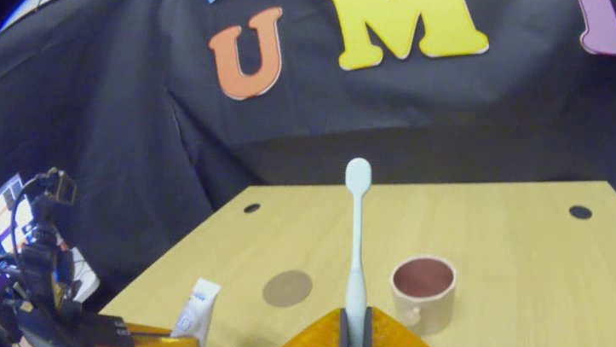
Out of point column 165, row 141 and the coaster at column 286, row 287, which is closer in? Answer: the coaster at column 286, row 287
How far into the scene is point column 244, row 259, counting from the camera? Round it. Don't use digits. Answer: sixty-one centimetres
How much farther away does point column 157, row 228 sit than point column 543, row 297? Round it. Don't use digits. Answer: sixty-four centimetres
